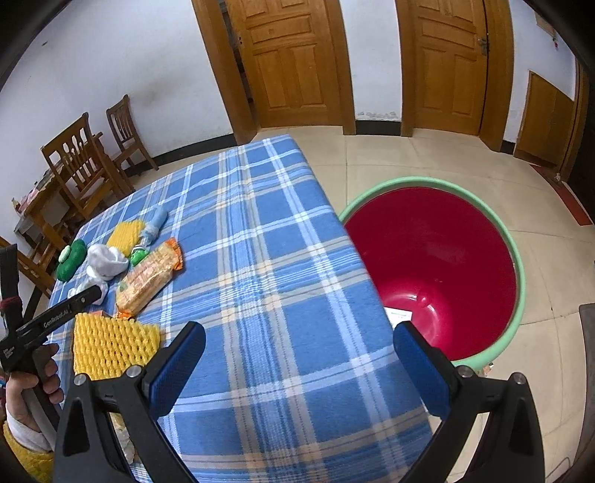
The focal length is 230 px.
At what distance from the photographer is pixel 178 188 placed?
1.108 ft

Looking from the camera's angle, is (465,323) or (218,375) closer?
(218,375)

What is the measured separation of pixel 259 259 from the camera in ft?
0.678

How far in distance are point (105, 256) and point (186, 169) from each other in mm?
241

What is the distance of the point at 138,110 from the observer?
1420 millimetres

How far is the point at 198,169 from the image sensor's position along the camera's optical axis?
36.4cm

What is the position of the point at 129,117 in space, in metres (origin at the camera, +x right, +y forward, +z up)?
(-1.602, 1.408, 1.338)

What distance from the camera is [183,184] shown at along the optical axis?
1.122 ft

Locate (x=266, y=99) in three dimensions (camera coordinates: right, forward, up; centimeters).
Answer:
(-28.1, 165.5, 140.8)

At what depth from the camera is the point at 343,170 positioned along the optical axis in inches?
49.31

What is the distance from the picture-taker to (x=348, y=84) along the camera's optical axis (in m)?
1.215

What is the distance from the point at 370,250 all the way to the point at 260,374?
0.268 m

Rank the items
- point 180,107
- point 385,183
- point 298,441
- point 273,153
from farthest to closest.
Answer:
point 180,107 → point 273,153 → point 385,183 → point 298,441

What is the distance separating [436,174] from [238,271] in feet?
4.499

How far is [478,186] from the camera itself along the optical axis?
1.009 meters

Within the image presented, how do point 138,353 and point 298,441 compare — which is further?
point 138,353

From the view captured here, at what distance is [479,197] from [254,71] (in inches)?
76.43

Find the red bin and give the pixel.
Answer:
(517, 260)
